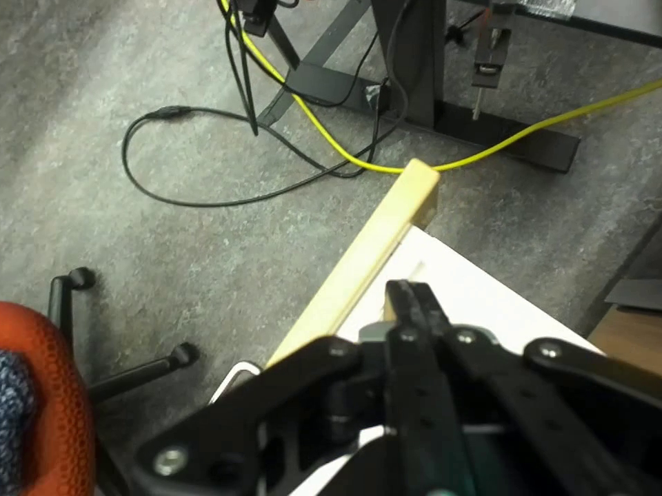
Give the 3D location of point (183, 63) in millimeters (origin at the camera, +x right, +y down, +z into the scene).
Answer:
(-379, -475, 1283)

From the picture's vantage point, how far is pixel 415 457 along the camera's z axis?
0.078m

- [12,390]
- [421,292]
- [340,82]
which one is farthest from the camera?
[340,82]

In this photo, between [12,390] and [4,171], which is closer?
[12,390]

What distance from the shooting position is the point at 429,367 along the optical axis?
0.108 metres

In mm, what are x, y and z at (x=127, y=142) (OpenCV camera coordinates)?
(-532, -278, 1307)

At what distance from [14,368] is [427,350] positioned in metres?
0.773

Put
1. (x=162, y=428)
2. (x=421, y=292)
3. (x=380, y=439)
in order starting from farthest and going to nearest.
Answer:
(x=162, y=428), (x=421, y=292), (x=380, y=439)

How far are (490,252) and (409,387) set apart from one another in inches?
40.79

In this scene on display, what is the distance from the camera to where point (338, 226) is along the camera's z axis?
1.170m

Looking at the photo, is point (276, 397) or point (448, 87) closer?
point (276, 397)

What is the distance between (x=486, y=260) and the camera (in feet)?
3.561

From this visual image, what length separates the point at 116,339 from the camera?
50.67 inches

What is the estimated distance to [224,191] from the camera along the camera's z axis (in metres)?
1.240

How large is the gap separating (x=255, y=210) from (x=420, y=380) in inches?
44.96

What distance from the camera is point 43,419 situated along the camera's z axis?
735mm

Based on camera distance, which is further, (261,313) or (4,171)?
(4,171)

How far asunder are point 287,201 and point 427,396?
44.17 inches

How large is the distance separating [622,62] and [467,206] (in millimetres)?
423

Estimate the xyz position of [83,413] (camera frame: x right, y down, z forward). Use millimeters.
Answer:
(-387, 260, 777)

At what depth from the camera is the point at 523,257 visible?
106.9 centimetres

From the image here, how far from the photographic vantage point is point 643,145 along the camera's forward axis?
1.035m

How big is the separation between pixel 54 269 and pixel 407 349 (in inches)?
56.55
